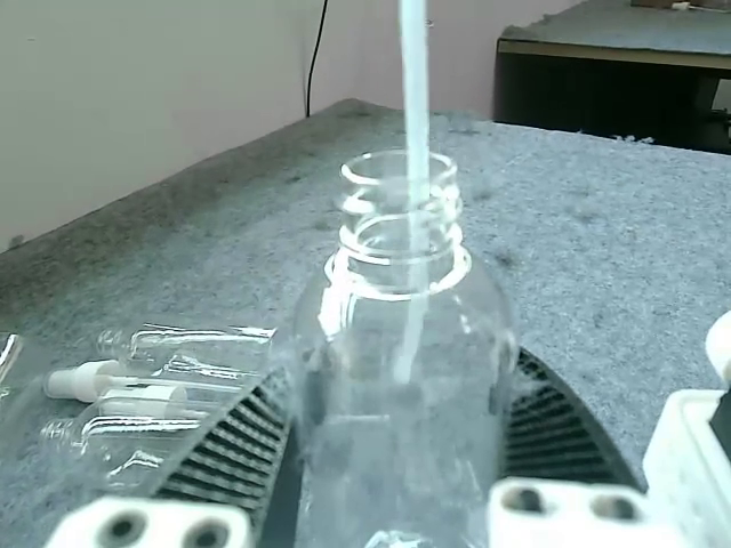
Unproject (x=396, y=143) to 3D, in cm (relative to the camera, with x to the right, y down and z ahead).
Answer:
(3.8, -15.0, 59.5)

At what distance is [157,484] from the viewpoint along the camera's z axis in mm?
83

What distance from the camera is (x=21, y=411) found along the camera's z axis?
0.28 metres

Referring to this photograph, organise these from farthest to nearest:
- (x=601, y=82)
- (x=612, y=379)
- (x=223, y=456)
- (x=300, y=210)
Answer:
(x=601, y=82) > (x=300, y=210) > (x=612, y=379) > (x=223, y=456)

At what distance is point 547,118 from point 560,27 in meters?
0.22

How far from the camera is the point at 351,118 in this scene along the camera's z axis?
0.68 metres

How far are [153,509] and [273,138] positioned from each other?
0.59 metres

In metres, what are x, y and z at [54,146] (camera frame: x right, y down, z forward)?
(-0.264, -0.108, 0.441)

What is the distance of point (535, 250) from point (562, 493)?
13.03 inches

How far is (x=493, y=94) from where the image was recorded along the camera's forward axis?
1088 mm

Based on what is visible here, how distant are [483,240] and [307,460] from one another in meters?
0.32

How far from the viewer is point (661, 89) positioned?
1259mm

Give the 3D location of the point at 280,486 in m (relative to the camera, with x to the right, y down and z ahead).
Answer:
(-0.015, 0.038, 0.091)

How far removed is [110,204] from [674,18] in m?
1.24

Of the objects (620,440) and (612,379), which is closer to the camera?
(620,440)

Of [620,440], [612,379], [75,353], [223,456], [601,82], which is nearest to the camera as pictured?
[223,456]

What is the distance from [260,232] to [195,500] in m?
0.37

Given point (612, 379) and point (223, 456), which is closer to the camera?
point (223, 456)

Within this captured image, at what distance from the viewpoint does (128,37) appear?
1.525 feet

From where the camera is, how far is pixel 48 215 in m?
0.46

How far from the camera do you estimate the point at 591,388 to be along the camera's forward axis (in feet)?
0.89

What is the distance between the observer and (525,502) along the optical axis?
0.08 m

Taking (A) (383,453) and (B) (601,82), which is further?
(B) (601,82)
